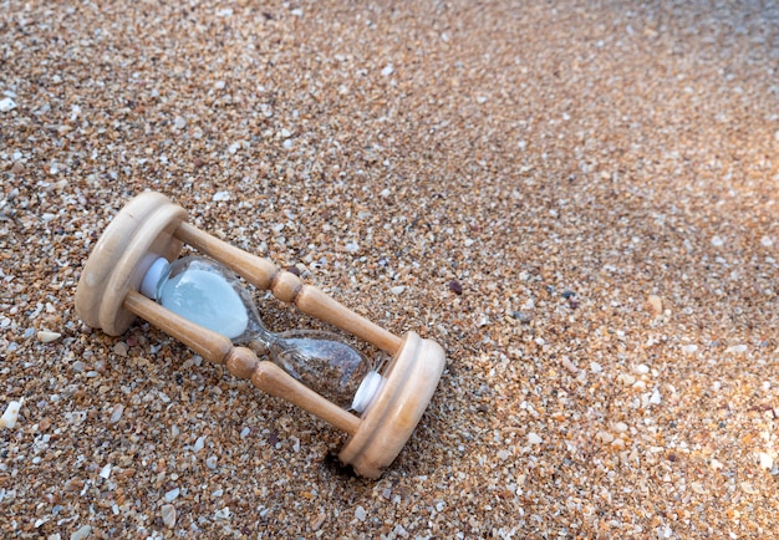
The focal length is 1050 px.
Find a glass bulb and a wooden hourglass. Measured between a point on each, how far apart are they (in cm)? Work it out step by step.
Glass bulb: at (248, 329), depth ~ 25.8 cm
Wooden hourglass: at (168, 239), depth ~ 25.5 cm
Gap across the image ~ 2.9 cm
Depth gap = 25.8 - 25.5 = 0.3 cm
Distance = sqrt(gap across the image**2 + depth gap**2) = sqrt(2.9**2 + 0.3**2) = 2.9 cm
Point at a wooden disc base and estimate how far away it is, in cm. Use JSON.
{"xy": [396, 407], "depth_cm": 24.1}
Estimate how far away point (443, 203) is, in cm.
30.8
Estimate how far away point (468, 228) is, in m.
0.303
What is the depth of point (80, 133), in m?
0.299
